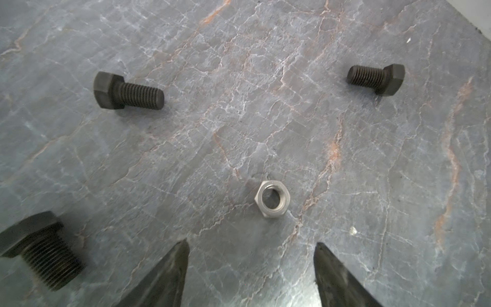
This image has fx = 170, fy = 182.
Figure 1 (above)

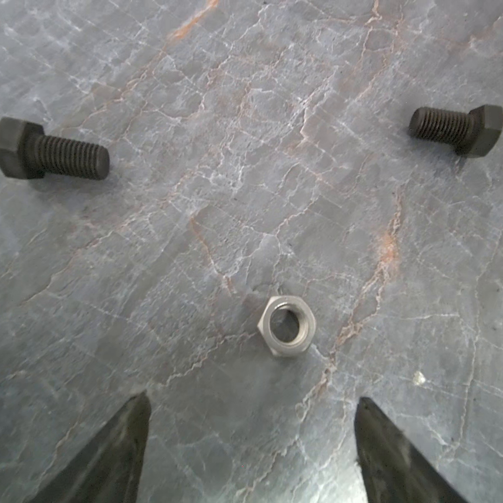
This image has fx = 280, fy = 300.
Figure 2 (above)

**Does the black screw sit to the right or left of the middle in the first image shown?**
Left.

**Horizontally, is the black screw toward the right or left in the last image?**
Left.

